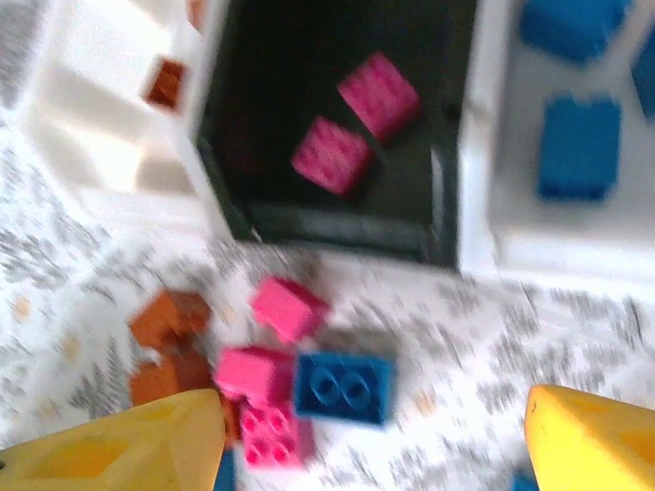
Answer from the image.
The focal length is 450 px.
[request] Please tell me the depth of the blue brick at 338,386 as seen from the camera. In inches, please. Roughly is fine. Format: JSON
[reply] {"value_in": 9}
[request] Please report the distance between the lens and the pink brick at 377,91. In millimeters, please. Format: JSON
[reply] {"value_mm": 240}
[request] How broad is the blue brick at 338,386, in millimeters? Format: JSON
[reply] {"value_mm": 31}
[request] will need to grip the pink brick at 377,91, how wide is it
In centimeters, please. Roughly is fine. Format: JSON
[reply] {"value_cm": 4}
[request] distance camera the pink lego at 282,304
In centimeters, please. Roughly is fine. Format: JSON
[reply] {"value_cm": 23}
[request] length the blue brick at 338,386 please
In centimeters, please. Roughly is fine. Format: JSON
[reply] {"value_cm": 5}
